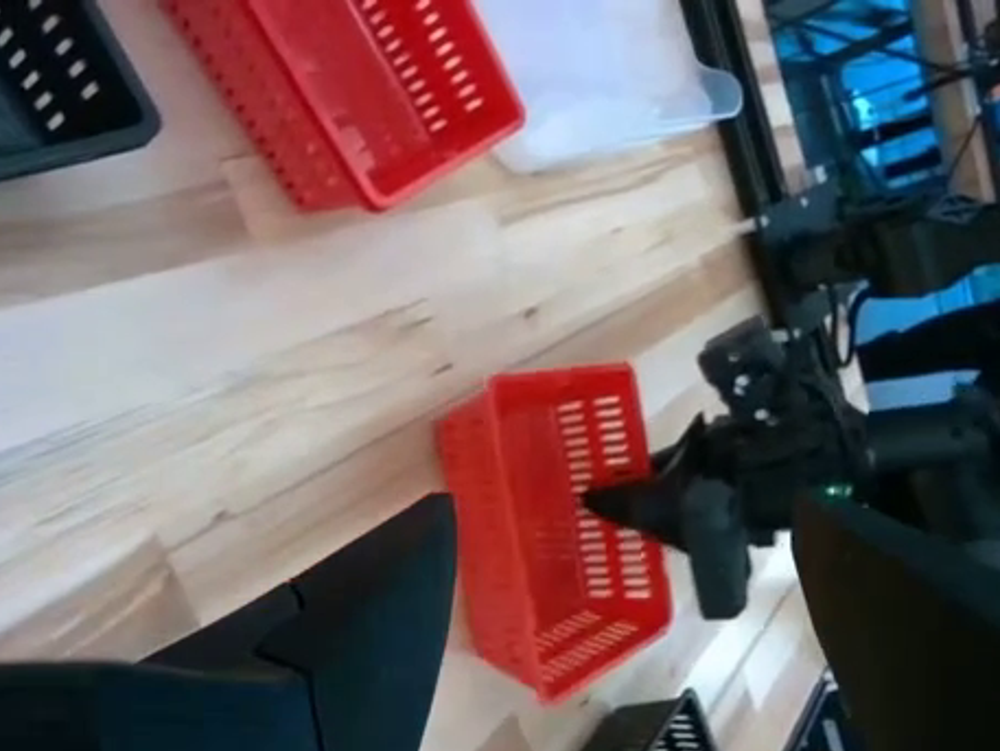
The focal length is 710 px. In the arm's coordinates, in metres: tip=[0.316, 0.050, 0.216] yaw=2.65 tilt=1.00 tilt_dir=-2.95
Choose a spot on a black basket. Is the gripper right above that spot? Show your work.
Black basket: pixel (1, 97)
Spot straight below the gripper: (110, 542)
Offset right in the picture: about -0.053 m
Offset up in the picture: about 0.148 m
Picture right, in the arm's axes = (cos(yaw), sin(yaw)) = (cos(2.65), sin(2.65)) = (-0.882, 0.472)
Picture up, in the arm's axes = (-sin(yaw), cos(yaw)) = (-0.472, -0.882)
Move = offset right * picture right + offset up * picture up = -0.053 * (-0.882, 0.472) + 0.148 * (-0.472, -0.882) = (-0.023, -0.156) m
Target = tip + move = (0.316, 0.050) + (-0.023, -0.156) = (0.293, -0.106) m
Length of the move = sqrt((-0.023)^2 + (-0.156)^2) = 0.158 m
Lined up (within 0.02 m)? 0.158 >= 0.02, so no
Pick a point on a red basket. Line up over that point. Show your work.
Red basket: pixel (565, 587)
Spot straight below the gripper: (110, 542)
Offset right in the picture: about 0.237 m
Offset up in the picture: about -0.024 m
Picture right, in the arm's axes = (cos(yaw), sin(yaw)) = (cos(2.65), sin(2.65)) = (-0.882, 0.472)
Picture up, in the arm's axes = (-sin(yaw), cos(yaw)) = (-0.472, -0.882)
Move = offset right * picture right + offset up * picture up = 0.237 * (-0.882, 0.472) + (-0.024) * (-0.472, -0.882) = (-0.198, 0.133) m
Target = tip + move = (0.316, 0.050) + (-0.198, 0.133) = (0.118, 0.183) m
Length of the move = sqrt((-0.198)^2 + 0.133^2) = 0.239 m
Lined up before moving (within 0.02 m)? 0.239 >= 0.02, so no
